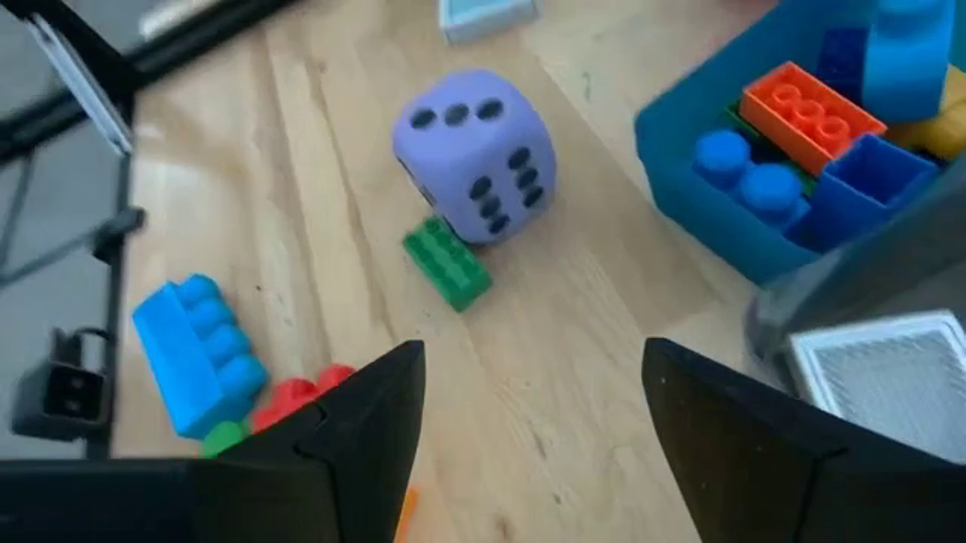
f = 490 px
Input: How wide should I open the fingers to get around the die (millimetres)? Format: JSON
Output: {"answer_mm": 81}
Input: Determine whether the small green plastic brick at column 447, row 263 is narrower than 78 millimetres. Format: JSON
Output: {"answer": true}
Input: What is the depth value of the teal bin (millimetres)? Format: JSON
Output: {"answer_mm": 287}
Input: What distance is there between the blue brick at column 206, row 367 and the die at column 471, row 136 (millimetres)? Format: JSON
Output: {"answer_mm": 229}
